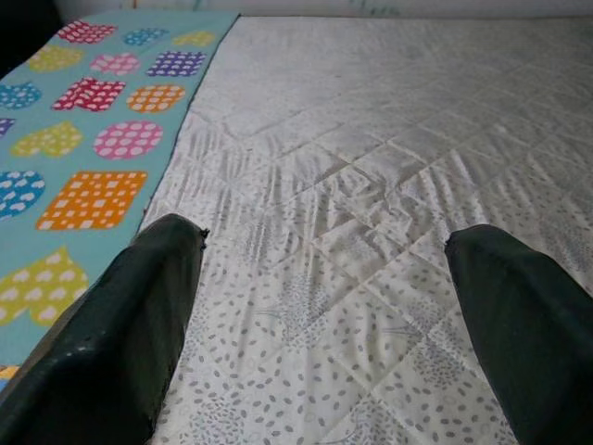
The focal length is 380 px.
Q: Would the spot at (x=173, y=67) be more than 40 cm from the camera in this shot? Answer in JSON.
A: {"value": true}
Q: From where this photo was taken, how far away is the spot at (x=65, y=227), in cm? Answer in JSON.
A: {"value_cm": 54.4}
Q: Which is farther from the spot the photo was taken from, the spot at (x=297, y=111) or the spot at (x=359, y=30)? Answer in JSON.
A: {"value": "spot at (x=359, y=30)"}
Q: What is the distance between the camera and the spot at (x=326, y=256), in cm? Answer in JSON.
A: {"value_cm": 49.9}
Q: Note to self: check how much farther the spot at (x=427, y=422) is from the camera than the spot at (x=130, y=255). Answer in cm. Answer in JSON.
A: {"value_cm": 28.3}
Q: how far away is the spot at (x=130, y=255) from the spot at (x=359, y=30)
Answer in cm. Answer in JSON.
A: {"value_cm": 117.4}
